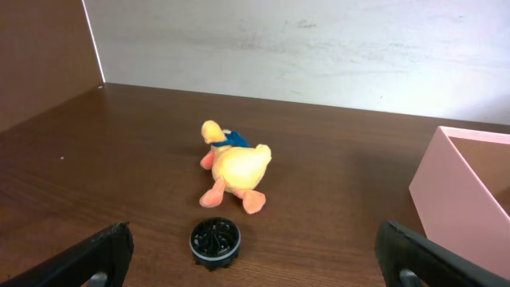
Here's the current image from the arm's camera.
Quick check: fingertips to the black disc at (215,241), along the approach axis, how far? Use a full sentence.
The fingertips would come level with the black disc at (215,241) after a forward move of 0.118 m.
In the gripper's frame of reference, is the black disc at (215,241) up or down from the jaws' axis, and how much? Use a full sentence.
The TCP, moving up or down in gripper coordinates to center on the black disc at (215,241), needs to go 0.128 m down.
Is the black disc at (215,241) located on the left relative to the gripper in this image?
Yes
